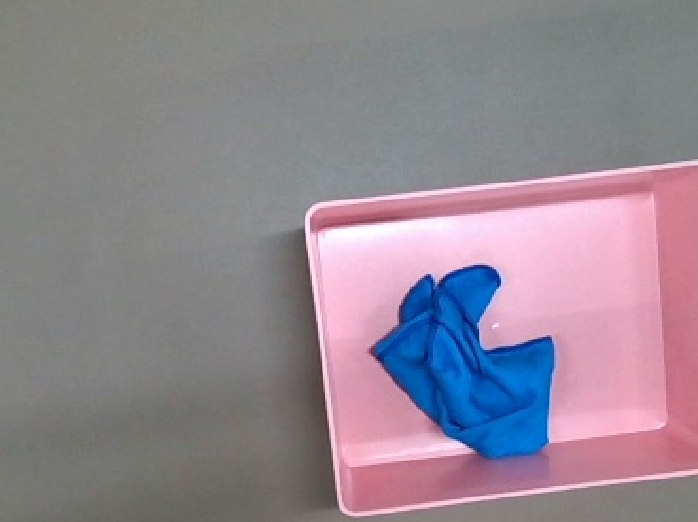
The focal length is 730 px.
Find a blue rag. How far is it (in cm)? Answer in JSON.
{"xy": [488, 396], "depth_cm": 61.4}
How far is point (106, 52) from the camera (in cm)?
60.3
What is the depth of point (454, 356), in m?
0.610
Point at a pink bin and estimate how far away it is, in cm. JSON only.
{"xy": [615, 261], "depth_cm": 63.3}
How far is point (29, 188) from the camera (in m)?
0.618
